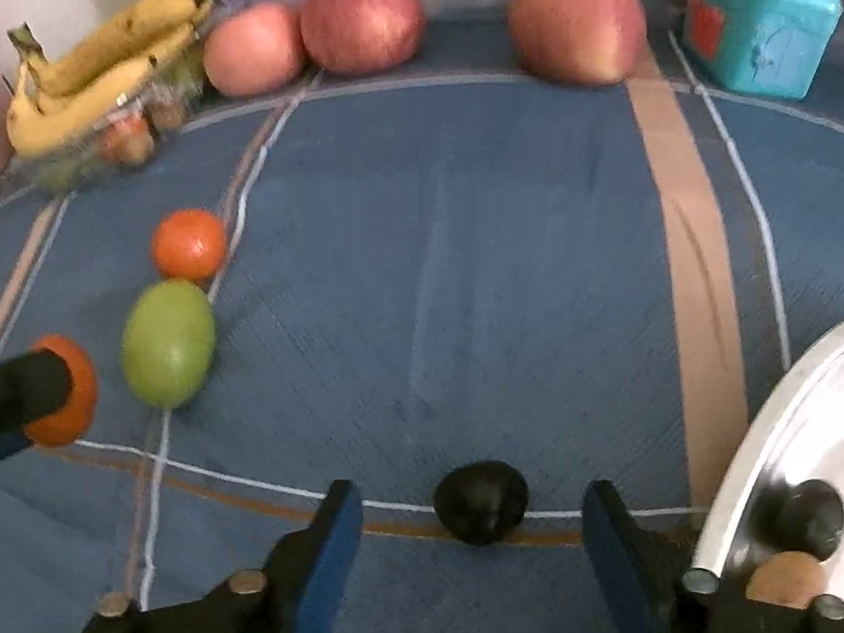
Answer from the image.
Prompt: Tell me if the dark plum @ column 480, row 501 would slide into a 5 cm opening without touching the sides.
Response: yep

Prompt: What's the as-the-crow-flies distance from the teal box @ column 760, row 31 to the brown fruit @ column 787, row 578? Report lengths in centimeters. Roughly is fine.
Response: 26 cm

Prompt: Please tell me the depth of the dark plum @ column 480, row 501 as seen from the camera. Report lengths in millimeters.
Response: 124 mm

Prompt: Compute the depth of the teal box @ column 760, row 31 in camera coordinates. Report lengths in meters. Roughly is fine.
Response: 0.17 m

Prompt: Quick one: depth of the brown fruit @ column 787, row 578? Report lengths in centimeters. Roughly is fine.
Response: 10 cm

